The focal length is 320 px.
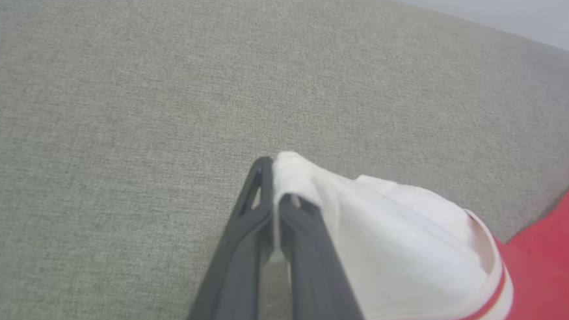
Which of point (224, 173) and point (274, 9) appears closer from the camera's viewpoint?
point (224, 173)

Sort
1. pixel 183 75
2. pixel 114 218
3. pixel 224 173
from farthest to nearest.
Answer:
pixel 183 75 → pixel 224 173 → pixel 114 218

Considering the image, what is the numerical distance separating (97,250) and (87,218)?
0.019 m

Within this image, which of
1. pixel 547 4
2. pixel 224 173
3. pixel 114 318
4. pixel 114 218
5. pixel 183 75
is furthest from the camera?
pixel 547 4

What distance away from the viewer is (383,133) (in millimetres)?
243

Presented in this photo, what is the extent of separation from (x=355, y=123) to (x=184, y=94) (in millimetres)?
127

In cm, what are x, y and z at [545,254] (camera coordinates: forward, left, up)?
(22.0, -18.5, -6.7)

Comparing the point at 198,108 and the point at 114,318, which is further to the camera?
the point at 198,108

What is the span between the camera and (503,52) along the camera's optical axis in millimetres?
368

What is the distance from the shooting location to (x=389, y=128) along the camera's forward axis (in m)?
0.248

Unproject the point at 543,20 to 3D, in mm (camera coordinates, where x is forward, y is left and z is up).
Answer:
(581, -505, 272)

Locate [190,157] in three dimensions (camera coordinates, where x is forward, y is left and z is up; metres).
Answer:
(0.198, 0.058, 0.002)

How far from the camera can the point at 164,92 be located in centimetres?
22.0

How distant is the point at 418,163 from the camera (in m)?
0.236

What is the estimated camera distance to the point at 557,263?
0.717ft

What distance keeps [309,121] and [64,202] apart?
0.157 m

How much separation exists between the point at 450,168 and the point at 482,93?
0.115 meters

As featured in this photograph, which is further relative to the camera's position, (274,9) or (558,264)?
(274,9)

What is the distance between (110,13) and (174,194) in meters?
0.173

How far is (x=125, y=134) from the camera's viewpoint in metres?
0.196

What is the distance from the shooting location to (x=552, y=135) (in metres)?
0.292

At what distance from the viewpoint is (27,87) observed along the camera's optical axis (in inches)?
7.85

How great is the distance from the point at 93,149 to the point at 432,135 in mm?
240
